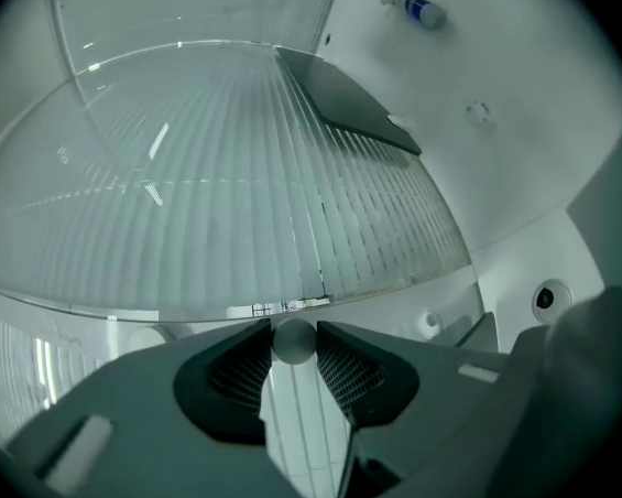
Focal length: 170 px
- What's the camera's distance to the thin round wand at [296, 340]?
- Approx. 10.0 cm.
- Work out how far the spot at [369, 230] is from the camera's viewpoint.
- Approx. 20.0 cm.
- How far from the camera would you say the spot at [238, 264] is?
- Approx. 14.2 cm.
